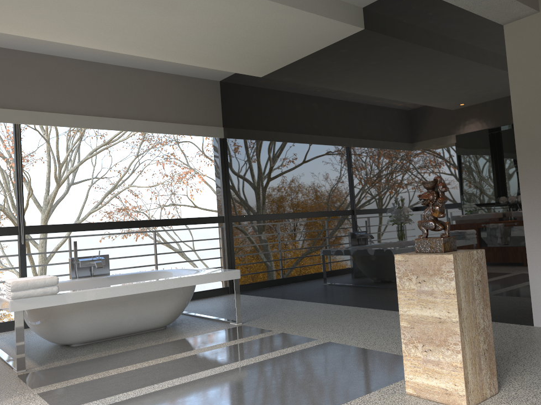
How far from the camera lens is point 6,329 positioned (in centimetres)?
505

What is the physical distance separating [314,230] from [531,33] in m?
2.84

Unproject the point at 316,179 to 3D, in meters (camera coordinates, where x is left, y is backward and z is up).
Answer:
(-0.51, -5.46, 0.26)

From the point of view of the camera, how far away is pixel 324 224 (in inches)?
212

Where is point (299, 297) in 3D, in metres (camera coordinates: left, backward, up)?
(-0.34, -5.72, -1.10)

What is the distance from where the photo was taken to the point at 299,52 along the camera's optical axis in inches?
213

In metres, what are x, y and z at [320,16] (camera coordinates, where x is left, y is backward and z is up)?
(-0.46, -4.51, 1.72)

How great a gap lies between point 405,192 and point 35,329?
3398 millimetres

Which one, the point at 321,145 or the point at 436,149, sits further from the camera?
the point at 321,145

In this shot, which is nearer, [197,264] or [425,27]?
[425,27]

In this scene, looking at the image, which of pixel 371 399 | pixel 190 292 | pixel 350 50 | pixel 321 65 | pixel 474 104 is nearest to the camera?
pixel 371 399

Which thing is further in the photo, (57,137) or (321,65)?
(57,137)

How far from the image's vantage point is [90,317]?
3.97 m

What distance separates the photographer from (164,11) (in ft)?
13.7

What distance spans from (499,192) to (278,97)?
295cm

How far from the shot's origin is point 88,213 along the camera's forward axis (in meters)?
18.2

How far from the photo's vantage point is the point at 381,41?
4.71 metres

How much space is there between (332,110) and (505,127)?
1.88 metres

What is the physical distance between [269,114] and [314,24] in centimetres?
158

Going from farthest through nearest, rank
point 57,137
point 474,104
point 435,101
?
1. point 57,137
2. point 435,101
3. point 474,104

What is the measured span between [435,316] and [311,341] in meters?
1.55

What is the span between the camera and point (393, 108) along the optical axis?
462 centimetres

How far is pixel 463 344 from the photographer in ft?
7.30
